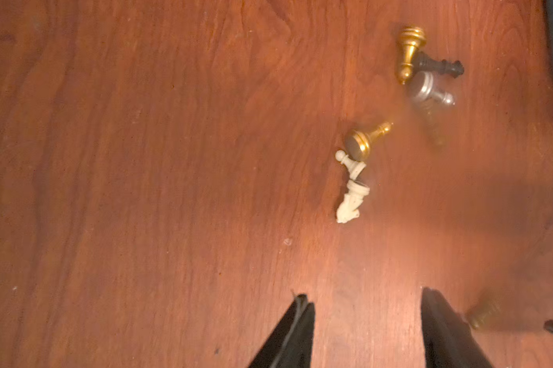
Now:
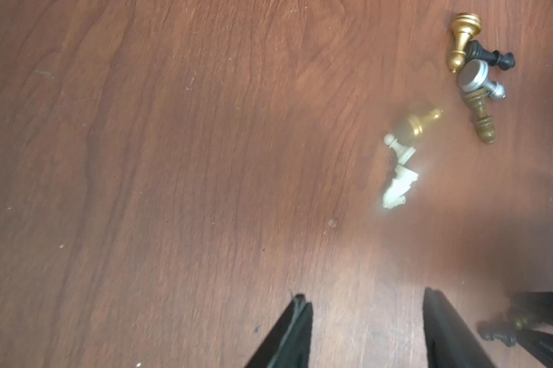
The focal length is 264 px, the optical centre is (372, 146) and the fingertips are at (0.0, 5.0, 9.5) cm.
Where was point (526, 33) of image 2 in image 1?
[476, 39]
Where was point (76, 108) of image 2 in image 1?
[20, 151]
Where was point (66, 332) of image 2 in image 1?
out of view
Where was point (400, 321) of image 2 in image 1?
[359, 330]
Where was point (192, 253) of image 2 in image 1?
[148, 283]
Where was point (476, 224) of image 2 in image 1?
[431, 230]
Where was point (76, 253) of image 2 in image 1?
[30, 293]
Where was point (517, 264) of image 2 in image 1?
[474, 264]
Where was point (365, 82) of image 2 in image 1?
[315, 100]
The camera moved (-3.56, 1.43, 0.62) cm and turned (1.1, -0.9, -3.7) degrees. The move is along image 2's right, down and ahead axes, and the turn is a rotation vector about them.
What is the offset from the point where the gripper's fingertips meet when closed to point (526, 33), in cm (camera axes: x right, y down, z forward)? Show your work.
Same point in image 1: (476, 39)
Lens distortion: small
Corrected for the turn = (476, 39) rotated by (-1.1, 0.9, 3.7) degrees = (487, 51)
Shift in x = 487 - 526 = -39 px
Pixels from centre = 487 - 372 = 115 px
Depth = (focal length × move right - pixels from centre × move ahead) / shift = (264 × (-3.56) - 115 × 0.62) / (-39) = (-939.84 - 71.3) / (-39) = -1011.14 / (-39) = 25.9 cm
Right of the camera ≈ 15.2 cm
Down from the camera ≈ -10.4 cm
Offset = (right, down, depth) - fingertips = (15.2, -10.4, 25.9) - (0.0, 5.0, 9.5) = (15.2, -15.4, 16.4) cm
Is that point where the fingertips would close? no
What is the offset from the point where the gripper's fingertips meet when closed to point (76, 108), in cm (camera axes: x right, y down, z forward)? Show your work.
Same point in image 1: (20, 151)
Lens distortion: small
Corrected for the turn = (20, 151) rotated by (-1.1, 0.9, 3.7) degrees = (32, 134)
Shift in x = 32 - 76 = -44 px
Pixels from centre = 32 - 372 = -340 px
Depth = (focal length × move right - pixels from centre × move ahead) / shift = (264 × (-3.56) - (-340) × 0.62) / (-44) = (-939.84 - (-210.8)) / (-44) = -729.04 / (-44) = 16.6 cm
Right of the camera = (x - centre x) × depth / focal length = (76 - 372) × 16.6 / 264 = -18.6 cm
Down from the camera = (y - centre y) × depth / focal length = (108 - 146) × 16.6 / 264 = -2.4 cm
Offset = (right, down, depth) - fingertips = (-18.6, -2.4, 16.6) - (0.0, 5.0, 9.5) = (-18.6, -7.4, 7.1) cm
Is that point where the fingertips would close? no
